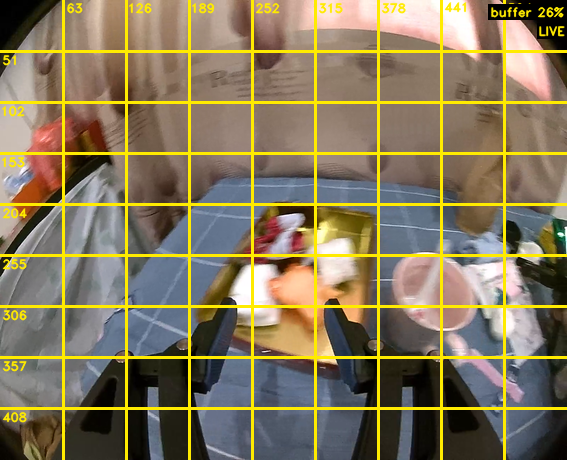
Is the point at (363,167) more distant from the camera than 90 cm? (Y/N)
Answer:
N
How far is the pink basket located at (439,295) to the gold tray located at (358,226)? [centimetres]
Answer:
17.0
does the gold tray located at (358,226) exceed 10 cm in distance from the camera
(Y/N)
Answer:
Y
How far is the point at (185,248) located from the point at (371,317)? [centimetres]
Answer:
32.3
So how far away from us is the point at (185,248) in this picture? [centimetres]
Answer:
37.1
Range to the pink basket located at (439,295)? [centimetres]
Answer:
20.1
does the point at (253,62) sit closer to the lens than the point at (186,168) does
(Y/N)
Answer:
Y
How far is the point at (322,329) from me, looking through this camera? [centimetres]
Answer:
23.7
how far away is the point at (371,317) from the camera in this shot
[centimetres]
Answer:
23.8
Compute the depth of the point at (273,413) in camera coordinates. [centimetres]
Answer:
17.0
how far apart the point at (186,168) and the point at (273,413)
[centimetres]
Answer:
57.7
